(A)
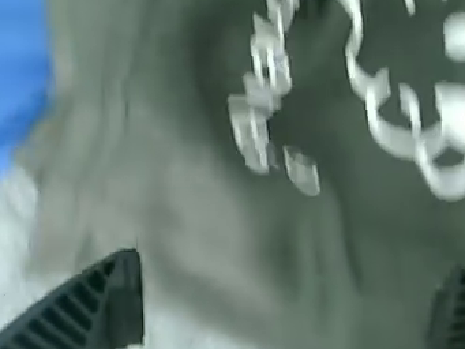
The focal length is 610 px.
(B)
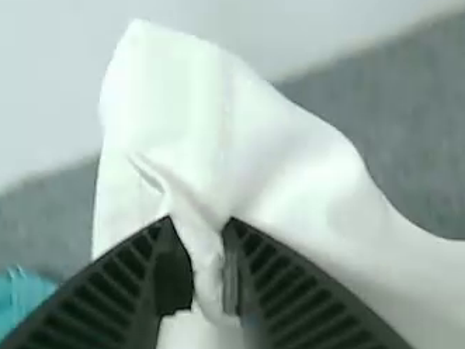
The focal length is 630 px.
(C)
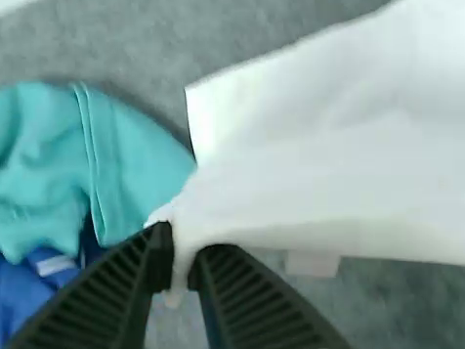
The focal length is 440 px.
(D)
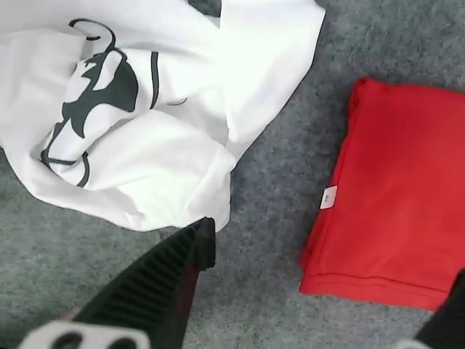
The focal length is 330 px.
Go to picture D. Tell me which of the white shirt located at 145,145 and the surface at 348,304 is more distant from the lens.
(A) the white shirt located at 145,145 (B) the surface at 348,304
B
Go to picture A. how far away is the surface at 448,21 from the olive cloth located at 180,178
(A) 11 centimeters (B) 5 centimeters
A
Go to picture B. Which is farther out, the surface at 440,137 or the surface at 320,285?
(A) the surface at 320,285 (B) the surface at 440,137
B
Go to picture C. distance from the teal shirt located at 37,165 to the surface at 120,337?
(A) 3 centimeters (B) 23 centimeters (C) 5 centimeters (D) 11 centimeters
B
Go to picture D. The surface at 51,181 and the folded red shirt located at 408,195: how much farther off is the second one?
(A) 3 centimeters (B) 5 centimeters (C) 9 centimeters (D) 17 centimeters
B
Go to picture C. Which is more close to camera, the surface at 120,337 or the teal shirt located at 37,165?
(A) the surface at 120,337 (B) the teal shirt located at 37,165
A
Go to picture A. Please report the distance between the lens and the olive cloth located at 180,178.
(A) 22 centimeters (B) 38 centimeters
A
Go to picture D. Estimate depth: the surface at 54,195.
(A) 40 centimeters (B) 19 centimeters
B
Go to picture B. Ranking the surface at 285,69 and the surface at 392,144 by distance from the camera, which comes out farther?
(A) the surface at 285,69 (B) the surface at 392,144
A
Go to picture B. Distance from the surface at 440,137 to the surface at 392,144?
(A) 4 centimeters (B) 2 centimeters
A
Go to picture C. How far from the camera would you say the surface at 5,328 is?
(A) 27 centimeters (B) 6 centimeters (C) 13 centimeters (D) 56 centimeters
A
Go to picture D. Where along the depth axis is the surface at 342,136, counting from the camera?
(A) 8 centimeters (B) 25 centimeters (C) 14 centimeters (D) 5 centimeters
B
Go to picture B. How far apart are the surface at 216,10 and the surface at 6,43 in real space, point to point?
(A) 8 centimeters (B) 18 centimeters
B
